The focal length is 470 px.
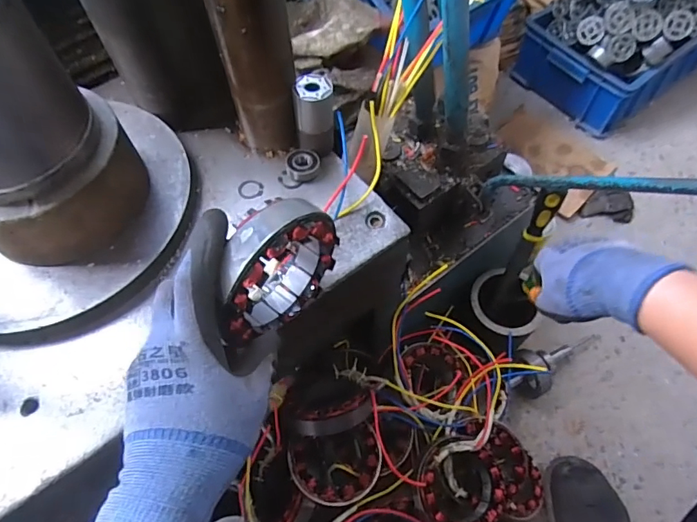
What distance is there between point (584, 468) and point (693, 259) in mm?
509

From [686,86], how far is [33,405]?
58.44 inches

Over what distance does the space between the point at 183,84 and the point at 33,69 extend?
0.141m

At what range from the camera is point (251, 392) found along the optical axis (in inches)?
11.95

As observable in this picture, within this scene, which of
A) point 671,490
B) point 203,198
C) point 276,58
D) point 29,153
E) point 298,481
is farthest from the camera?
point 671,490

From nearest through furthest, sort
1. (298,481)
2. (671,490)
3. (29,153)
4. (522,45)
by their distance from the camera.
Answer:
(29,153)
(298,481)
(671,490)
(522,45)

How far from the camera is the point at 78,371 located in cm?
39.0

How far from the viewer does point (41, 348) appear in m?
0.393

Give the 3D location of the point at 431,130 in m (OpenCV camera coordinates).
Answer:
(0.107, -0.169, 0.607)

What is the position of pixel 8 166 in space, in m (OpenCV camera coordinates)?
(-0.244, -0.067, 0.337)

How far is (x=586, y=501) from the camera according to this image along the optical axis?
0.690m

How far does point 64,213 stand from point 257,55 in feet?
0.668

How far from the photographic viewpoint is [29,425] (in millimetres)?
368

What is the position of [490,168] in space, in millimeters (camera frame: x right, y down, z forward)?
(186, -122, 618)

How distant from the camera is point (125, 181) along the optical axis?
16.17 inches

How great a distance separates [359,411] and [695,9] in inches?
42.62

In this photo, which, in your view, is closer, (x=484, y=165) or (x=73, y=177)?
(x=73, y=177)

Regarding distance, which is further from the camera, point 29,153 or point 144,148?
point 144,148

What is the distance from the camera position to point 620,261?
1.331ft

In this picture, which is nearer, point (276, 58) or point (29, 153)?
point (29, 153)

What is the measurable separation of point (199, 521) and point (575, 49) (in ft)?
3.691

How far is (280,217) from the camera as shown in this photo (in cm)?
31.4

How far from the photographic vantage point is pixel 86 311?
0.390m
